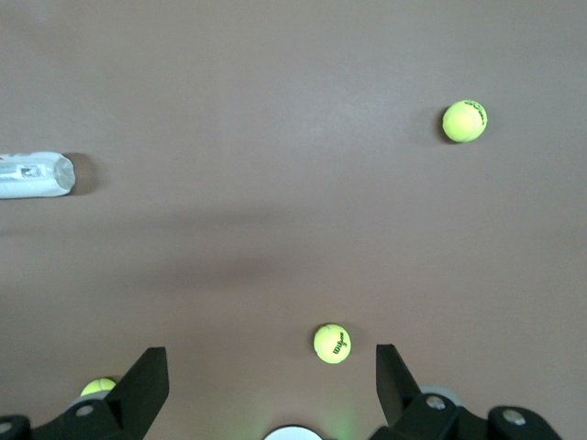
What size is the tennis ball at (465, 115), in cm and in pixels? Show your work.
Actual span ~ 6.6 cm
Edges: (465, 100), (465, 141)
Apparent span = 141 - 100 = 41 px
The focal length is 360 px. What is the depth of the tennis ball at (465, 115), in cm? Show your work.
Distance = focal length * actual span / apparent span = 360 * 6.6 / 41 = 58.0 cm
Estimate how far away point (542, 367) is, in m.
0.709
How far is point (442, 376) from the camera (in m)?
0.715
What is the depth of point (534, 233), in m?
0.656
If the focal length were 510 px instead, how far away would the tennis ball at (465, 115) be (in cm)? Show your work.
Distance = focal length * actual span / apparent span = 510 * 6.6 / 41 = 82.1 cm
